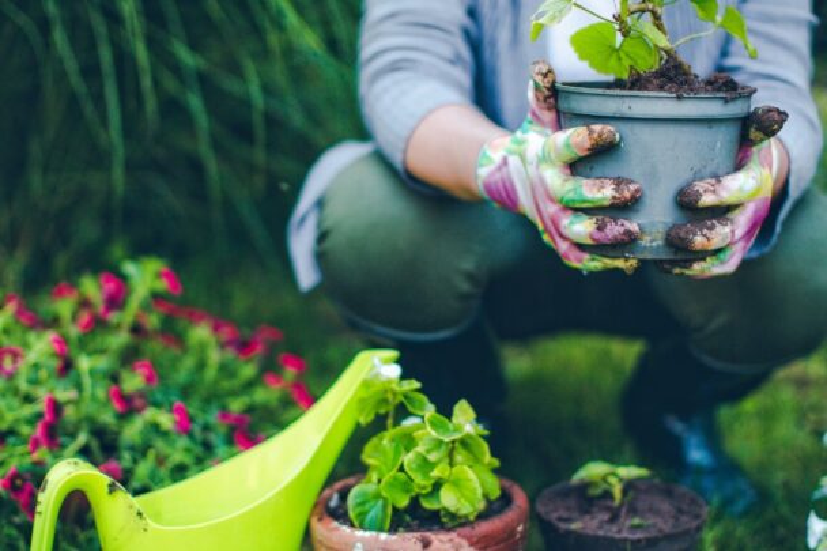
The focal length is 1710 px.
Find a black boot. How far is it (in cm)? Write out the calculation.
Position in the image: (688, 422)
Endpoints: (650, 350), (735, 514)
Apparent size = √((735 − 650)² + (514 − 350)²) = 185 px
True size ≈ 17.6 cm
Depth = focal length × true size ÷ apparent size = 1710 × 17.6 ÷ 185 = 162.7 cm
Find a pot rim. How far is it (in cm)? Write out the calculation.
Position in the image: (479, 524)
Endpoints: (313, 508), (528, 508)
Apparent size = 528 − 313 = 215 px
True size ≈ 16.2 cm
Depth = focal length × true size ÷ apparent size = 1710 × 16.2 ÷ 215 = 128.8 cm
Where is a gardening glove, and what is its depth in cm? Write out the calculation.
Position in the image: (554, 184)
Endpoints: (532, 67), (627, 271)
Apparent size = √((627 − 532)² + (271 − 67)²) = 225 px
True size ≈ 16.4 cm
Depth = focal length × true size ÷ apparent size = 1710 × 16.4 ÷ 225 = 124.6 cm
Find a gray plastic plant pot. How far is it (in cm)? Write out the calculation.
Position in the image: (657, 153)
Endpoints: (635, 91), (691, 257)
Apparent size = √((691 − 635)² + (257 − 91)²) = 175 px
True size ≈ 12.3 cm
Depth = focal length × true size ÷ apparent size = 1710 × 12.3 ÷ 175 = 120.2 cm
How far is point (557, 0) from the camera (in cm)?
119.5
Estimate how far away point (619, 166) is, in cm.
120.8
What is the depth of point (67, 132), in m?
1.99
